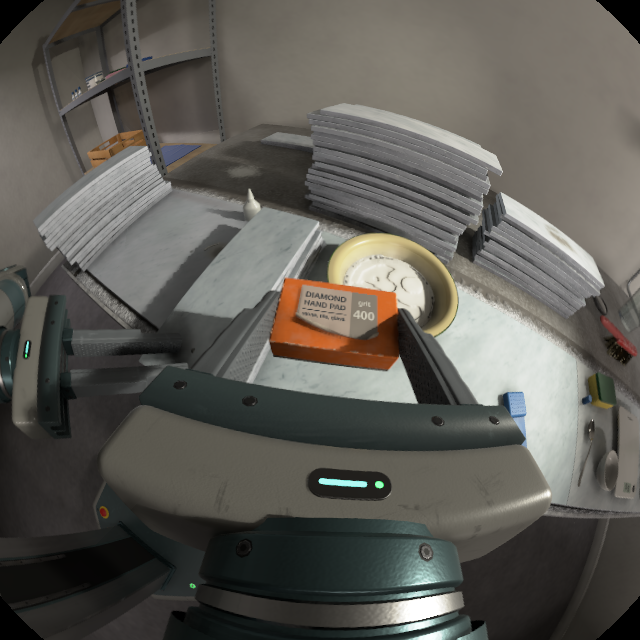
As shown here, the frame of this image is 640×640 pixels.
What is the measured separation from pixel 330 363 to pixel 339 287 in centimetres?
6.1

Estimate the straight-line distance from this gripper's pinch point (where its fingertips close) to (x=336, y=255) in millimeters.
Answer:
161

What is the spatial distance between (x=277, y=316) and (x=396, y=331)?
90 mm

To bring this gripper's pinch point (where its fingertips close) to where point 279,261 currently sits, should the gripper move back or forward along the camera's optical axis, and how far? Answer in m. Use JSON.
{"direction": "forward", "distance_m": 0.119}

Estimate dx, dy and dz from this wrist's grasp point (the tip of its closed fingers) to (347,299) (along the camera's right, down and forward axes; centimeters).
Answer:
(0.7, -1.0, -0.9)

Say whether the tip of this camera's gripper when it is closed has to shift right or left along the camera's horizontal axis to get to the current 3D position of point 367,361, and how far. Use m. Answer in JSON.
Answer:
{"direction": "right", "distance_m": 0.021}

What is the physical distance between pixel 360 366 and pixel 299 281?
0.084m

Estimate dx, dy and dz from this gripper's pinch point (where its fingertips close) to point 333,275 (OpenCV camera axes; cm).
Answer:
(0.3, -5.2, 11.9)

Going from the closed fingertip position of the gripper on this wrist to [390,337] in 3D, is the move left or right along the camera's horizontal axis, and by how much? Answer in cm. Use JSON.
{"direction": "right", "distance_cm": 3.8}

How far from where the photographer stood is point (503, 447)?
0.191ft

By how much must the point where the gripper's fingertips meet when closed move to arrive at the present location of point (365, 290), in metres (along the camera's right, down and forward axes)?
(0.023, -0.018, -0.003)

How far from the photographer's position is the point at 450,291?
1.084 feet

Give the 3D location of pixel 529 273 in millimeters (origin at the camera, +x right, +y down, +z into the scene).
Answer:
(445, -99, 406)

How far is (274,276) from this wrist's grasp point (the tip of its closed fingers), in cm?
13.6

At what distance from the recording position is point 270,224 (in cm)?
36.7

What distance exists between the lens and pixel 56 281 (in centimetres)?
128.3

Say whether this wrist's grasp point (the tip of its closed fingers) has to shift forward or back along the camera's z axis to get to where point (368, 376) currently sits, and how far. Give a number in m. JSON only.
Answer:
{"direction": "forward", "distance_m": 0.108}

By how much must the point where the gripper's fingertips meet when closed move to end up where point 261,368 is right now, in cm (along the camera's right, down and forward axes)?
(-8.8, 6.7, 10.4)

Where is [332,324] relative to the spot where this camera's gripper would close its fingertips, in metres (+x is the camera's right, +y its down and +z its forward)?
(-0.005, 0.009, -0.022)

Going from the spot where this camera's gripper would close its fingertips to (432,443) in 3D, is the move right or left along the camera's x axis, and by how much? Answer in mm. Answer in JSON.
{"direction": "right", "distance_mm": 18}
